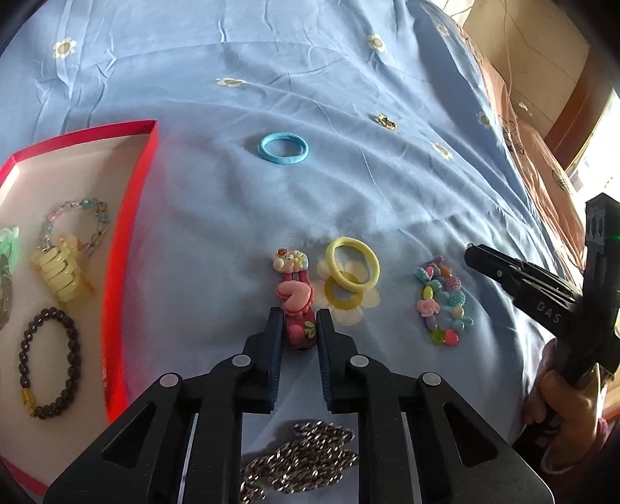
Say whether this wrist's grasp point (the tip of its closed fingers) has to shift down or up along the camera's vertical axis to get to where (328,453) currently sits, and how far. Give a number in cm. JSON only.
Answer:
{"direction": "down", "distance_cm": 5.8}

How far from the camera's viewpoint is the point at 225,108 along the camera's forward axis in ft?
0.65

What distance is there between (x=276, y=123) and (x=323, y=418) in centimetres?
23.4

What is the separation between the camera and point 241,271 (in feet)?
0.43

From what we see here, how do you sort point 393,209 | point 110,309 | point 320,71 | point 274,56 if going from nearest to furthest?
point 110,309 < point 393,209 < point 274,56 < point 320,71

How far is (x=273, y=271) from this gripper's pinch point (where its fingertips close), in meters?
0.03

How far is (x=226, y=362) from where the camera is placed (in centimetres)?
7.7

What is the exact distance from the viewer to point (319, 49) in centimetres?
30.9

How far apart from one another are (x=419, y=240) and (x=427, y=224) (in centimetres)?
2.6

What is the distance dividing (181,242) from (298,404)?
111 millimetres

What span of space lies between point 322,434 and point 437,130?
21.77 inches

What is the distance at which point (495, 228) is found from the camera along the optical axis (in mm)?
231

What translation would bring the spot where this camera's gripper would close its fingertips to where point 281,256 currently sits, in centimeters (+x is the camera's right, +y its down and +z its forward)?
(-1.0, -3.4, 0.6)

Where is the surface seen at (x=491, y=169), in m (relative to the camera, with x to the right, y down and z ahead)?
(0.435, -0.194, 0.383)

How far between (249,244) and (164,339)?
7.4 cm

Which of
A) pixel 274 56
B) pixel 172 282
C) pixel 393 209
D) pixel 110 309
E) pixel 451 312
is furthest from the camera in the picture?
pixel 274 56

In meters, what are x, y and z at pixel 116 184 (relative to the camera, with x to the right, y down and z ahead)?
(-0.144, -0.056, 0.141)

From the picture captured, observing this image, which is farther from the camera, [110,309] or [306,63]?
[306,63]

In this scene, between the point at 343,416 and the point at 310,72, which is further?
the point at 310,72

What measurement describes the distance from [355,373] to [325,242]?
0.321 ft

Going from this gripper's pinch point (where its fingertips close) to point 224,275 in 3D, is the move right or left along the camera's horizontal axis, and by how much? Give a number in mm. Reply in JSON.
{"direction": "left", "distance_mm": 41}

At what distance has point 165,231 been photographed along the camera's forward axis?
0.440ft

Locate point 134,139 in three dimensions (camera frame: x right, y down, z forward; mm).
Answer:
(-153, -107, 163)

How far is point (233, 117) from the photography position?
19.6cm

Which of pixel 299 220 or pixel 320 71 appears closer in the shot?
pixel 299 220

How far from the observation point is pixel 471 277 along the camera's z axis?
16.9 centimetres

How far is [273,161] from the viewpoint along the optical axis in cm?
18.5
